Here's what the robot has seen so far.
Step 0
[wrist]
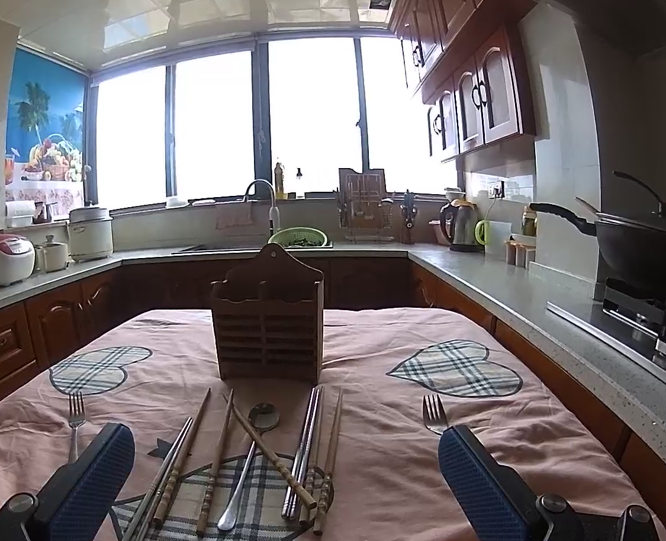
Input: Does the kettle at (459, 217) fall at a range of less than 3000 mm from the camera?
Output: Yes.
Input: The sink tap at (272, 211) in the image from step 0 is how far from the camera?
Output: 1953 mm.
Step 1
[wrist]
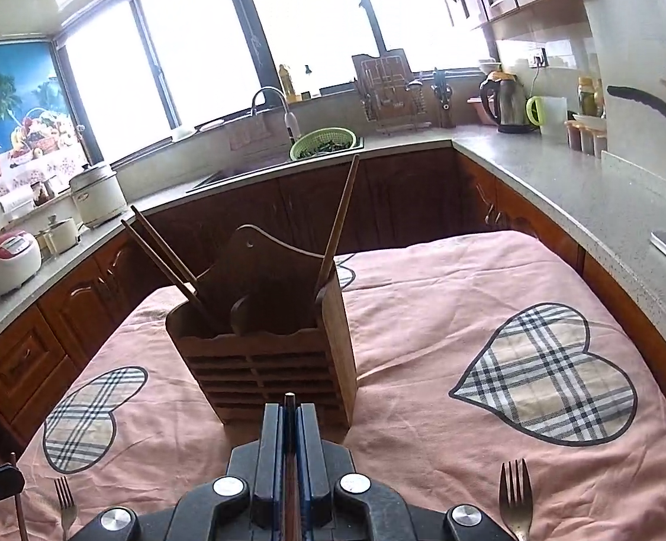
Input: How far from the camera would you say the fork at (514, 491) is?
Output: 207 mm.
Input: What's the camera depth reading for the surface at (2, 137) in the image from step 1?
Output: 1227 mm.
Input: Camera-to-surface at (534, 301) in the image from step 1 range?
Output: 395 mm.
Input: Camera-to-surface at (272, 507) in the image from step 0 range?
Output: 235 mm.
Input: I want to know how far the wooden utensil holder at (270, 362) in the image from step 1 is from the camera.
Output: 280 mm.
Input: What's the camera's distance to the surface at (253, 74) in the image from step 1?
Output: 1783 mm.
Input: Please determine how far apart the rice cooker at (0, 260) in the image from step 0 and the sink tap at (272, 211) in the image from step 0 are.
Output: 1374 mm.
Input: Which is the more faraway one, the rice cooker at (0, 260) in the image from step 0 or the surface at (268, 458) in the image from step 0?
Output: The rice cooker at (0, 260) in the image from step 0.
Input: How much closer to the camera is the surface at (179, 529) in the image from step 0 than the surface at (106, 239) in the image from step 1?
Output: 1068 mm.
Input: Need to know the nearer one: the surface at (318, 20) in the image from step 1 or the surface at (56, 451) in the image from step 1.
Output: The surface at (56, 451) in the image from step 1.
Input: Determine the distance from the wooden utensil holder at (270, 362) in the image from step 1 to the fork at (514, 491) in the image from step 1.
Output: 218 mm.
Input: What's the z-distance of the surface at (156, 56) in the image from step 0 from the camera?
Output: 2019 mm.
